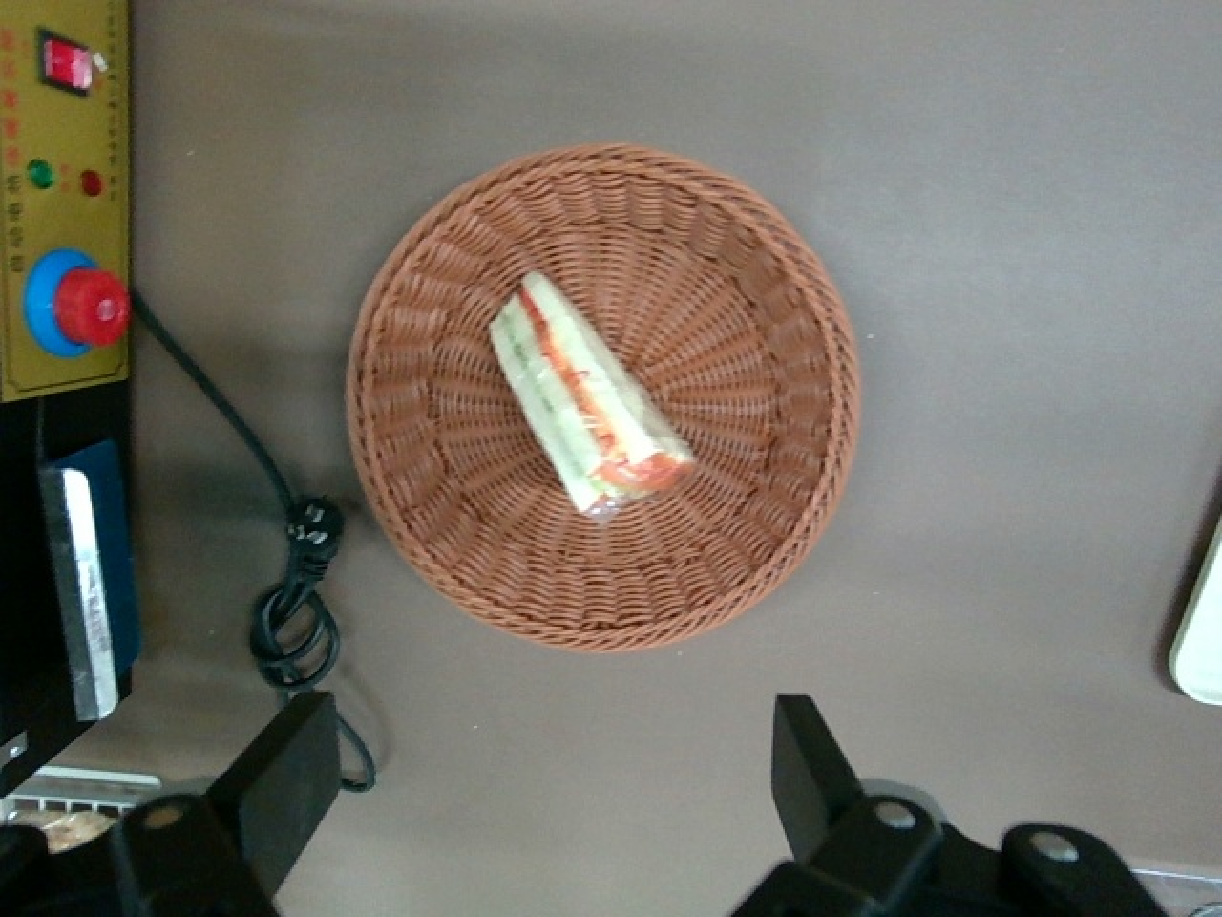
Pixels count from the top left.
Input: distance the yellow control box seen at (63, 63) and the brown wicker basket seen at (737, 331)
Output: 38.6 centimeters.
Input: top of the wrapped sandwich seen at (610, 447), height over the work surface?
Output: 13.1 centimeters.
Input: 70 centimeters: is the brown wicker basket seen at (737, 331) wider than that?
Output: No.
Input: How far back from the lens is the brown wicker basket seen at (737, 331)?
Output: 45.4 centimeters.
